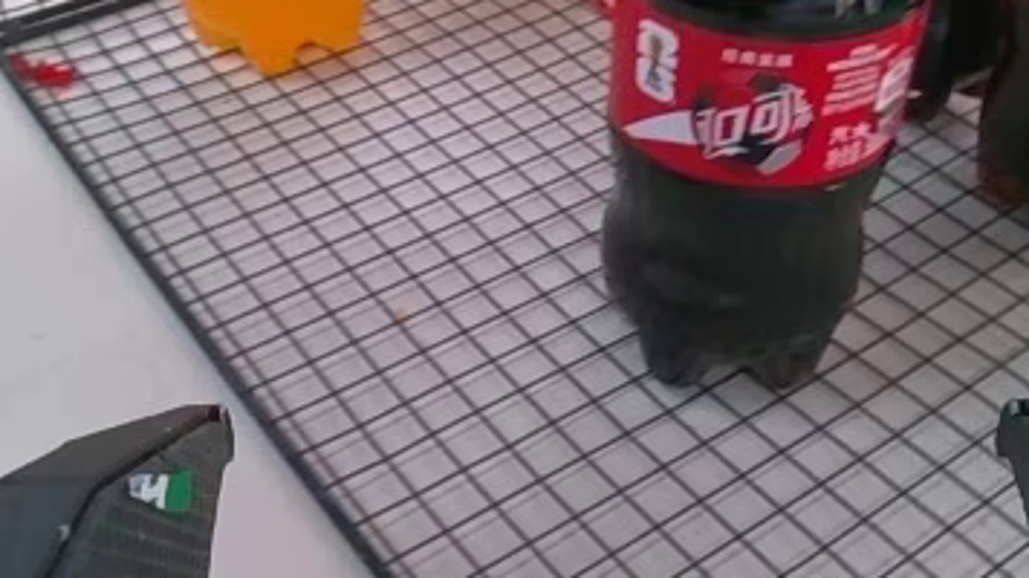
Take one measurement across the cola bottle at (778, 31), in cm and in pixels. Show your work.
Real size ≈ 6.0 cm
Endpoints: (610, 24), (919, 37)
Apparent size = √((919 − 610)² + (37 − 24)²) = 309 px
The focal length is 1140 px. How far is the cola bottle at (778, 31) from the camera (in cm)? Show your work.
Distance from the camera = focal length × real size ÷ apparent size = 1140 × 6.0 ÷ 309 = 22.1 cm
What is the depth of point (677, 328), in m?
0.27
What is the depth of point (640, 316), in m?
0.27
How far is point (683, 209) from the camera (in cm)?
24.2
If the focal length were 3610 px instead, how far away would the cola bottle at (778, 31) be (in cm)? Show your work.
Distance from the camera = focal length × real size ÷ apparent size = 3610 × 6.0 ÷ 309 = 70.1 cm
